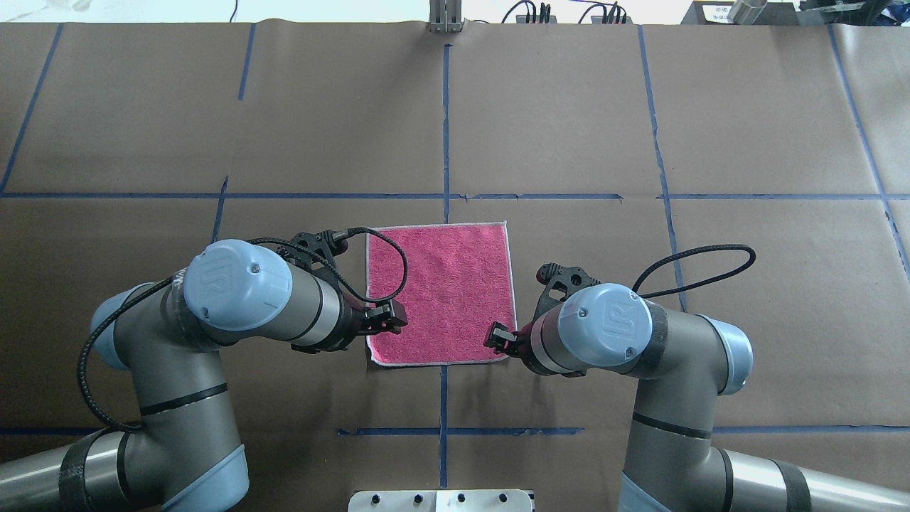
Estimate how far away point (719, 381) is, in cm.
48.8
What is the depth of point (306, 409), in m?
0.766
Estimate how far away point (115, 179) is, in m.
0.901
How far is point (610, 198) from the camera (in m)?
0.900
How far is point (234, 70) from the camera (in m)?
0.989
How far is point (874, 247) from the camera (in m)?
0.868
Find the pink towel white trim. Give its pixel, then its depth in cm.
(458, 283), 83.7 cm
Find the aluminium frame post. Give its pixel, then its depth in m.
(445, 16), 0.991 m
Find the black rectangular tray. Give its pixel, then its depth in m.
(699, 13), 1.108 m
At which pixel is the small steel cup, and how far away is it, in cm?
(742, 12), 107.7 cm
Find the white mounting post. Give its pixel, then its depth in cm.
(440, 500), 68.8 cm
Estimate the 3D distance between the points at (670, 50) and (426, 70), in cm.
50.2
